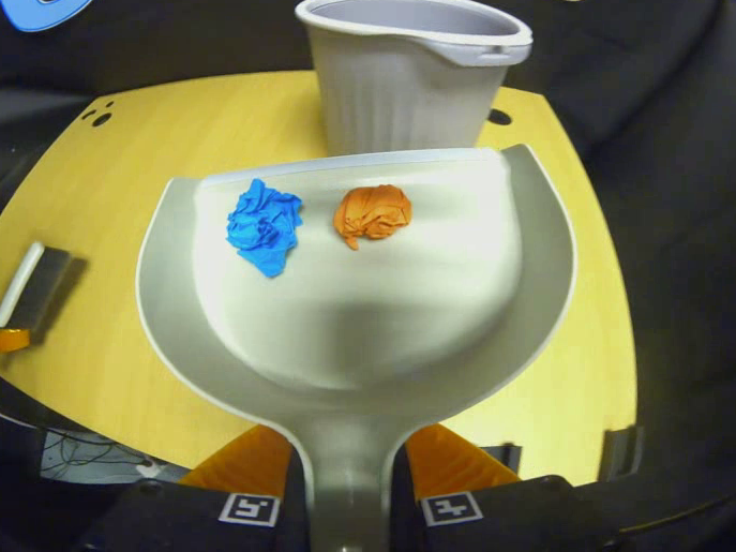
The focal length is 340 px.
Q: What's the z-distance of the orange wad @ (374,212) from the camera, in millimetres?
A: 154 millimetres
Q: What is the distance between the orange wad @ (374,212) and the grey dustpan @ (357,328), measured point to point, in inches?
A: 2.3 inches
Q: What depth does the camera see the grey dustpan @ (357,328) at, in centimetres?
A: 14.9 centimetres
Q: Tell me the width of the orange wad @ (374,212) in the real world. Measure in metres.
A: 0.038 metres
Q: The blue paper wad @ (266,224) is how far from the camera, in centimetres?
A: 16.4 centimetres
